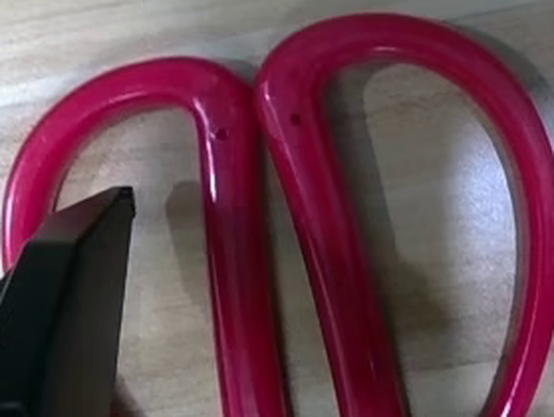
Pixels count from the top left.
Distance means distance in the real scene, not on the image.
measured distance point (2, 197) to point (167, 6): 44 mm
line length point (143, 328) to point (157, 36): 51 mm
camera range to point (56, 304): 96 mm
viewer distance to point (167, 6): 135 mm
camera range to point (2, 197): 140 mm
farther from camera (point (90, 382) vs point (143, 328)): point (143, 328)
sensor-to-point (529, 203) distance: 129 mm
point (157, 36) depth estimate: 136 mm
